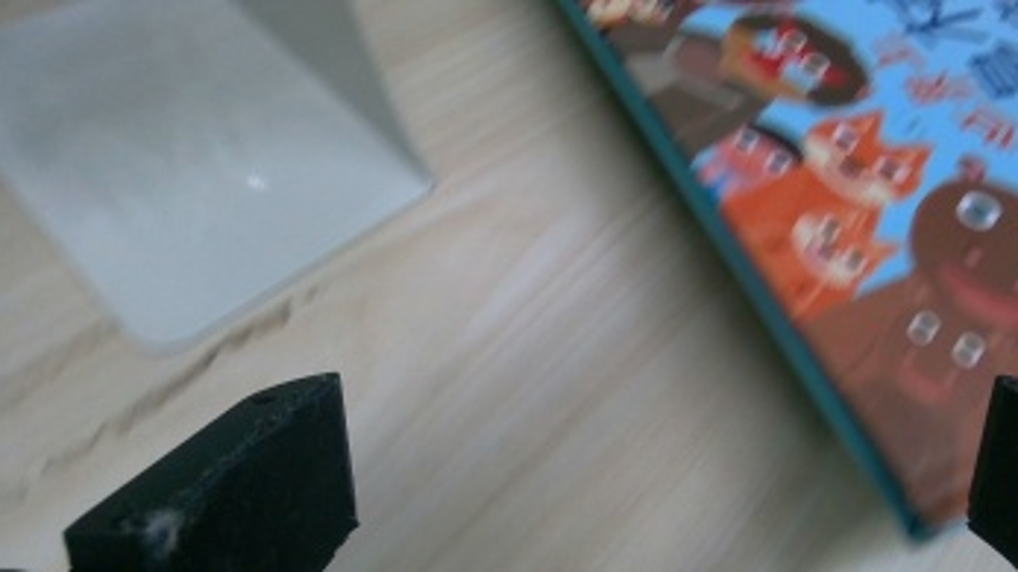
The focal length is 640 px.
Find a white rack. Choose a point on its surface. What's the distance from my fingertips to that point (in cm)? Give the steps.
Where the fingertips would meet: pixel (658, 394), depth ~ 11.4 cm
White rack: pixel (171, 162), depth ~ 17.9 cm
Ahead = object depth - fingertip depth = 17.9 - 11.4 = 6.5 cm
Right of the fingertips ~ -13.2 cm
Down from the fingertips ~ -6.1 cm
Distance = sqrt(ahead**2 + right**2 + down**2) = sqrt(6.5**2 + (-13.2)**2 + (-6.1)**2) = 15.9 cm
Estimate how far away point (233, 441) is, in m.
0.06
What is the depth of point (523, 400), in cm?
15.7
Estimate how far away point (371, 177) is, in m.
0.18
